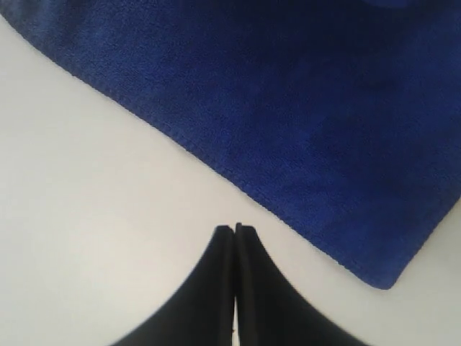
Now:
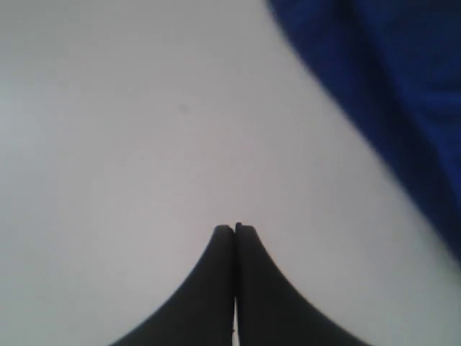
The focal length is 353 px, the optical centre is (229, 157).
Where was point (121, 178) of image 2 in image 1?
out of view
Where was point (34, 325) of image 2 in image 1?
out of view
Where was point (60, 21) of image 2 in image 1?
out of view
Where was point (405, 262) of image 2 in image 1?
hidden
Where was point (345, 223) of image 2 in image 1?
[166, 232]
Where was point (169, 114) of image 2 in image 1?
out of view
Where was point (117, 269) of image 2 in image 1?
out of view
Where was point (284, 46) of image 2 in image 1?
[57, 75]
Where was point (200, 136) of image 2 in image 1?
out of view
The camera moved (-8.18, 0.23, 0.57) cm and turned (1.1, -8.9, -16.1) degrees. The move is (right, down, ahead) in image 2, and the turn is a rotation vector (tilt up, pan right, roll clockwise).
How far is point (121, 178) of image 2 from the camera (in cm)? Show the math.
Same point in image 1: out of view, so can't triangulate
Depth by eye ≈ 22.1 cm
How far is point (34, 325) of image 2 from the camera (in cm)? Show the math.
Same point in image 1: out of view, so can't triangulate
Depth by eye ≈ 22.2 cm
